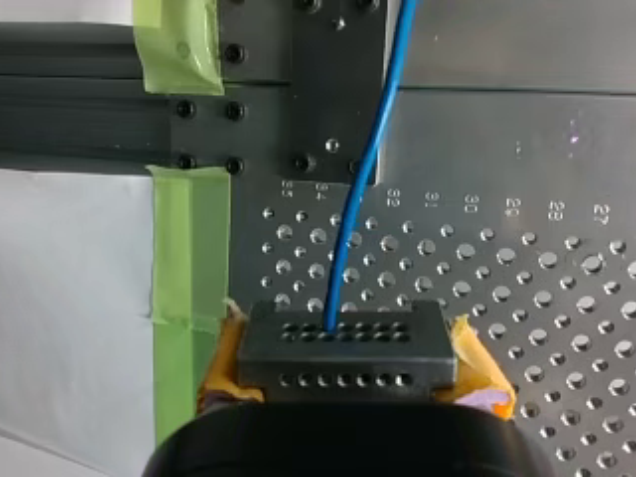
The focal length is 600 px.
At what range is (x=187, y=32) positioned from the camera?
0.332 meters

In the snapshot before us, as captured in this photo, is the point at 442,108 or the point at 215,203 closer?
the point at 442,108

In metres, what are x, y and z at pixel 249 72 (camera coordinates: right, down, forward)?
(-0.037, -0.089, 0.327)

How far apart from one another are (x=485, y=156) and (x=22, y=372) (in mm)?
341

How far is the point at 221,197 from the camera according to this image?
0.345 meters

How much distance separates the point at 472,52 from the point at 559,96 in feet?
0.151

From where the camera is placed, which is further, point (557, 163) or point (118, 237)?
point (118, 237)

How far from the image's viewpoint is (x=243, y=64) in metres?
0.328

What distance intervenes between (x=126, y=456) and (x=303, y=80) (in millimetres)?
270

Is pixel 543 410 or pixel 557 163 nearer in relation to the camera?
pixel 557 163

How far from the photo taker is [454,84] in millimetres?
294

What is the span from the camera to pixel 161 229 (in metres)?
0.362

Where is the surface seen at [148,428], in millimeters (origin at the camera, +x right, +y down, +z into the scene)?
(-110, 123, 390)

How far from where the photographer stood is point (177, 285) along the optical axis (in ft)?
1.194

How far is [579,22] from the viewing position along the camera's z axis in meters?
0.273

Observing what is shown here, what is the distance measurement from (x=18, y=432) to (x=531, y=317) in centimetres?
36.1

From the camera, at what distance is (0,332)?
42.2 centimetres
